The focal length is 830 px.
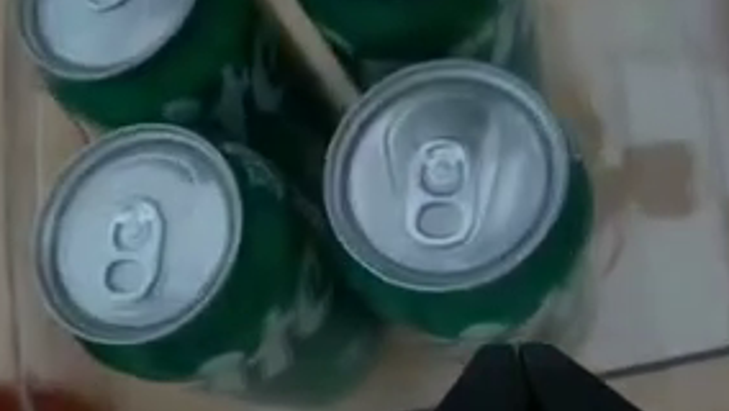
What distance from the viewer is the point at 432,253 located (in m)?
0.176

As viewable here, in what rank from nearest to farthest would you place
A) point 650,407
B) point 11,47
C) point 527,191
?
1. point 527,191
2. point 650,407
3. point 11,47

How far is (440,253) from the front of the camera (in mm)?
175

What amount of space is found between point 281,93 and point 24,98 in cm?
18.7

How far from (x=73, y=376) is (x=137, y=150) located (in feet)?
0.530

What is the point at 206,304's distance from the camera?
188 mm

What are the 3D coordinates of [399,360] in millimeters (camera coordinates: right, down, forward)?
(13, 56, 298)

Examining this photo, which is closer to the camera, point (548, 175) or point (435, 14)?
point (548, 175)

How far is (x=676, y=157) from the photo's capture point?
0.960ft

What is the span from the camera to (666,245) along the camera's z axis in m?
0.284

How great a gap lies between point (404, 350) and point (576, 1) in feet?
0.493

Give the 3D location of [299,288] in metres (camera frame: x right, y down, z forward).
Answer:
(-0.015, 0.020, 0.202)

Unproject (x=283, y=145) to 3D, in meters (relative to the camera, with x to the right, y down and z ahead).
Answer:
(-0.023, -0.018, 0.249)

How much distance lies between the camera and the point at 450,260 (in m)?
0.174

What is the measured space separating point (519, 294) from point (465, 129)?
1.48 inches

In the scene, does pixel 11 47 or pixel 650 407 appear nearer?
pixel 650 407

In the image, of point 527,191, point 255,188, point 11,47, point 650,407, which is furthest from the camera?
point 11,47

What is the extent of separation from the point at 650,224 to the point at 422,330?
13.6cm

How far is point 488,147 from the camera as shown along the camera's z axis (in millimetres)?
179

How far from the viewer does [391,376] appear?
0.976 ft

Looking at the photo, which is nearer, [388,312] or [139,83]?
[388,312]

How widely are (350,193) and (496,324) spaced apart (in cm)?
4.4

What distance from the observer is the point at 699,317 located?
27.3 centimetres
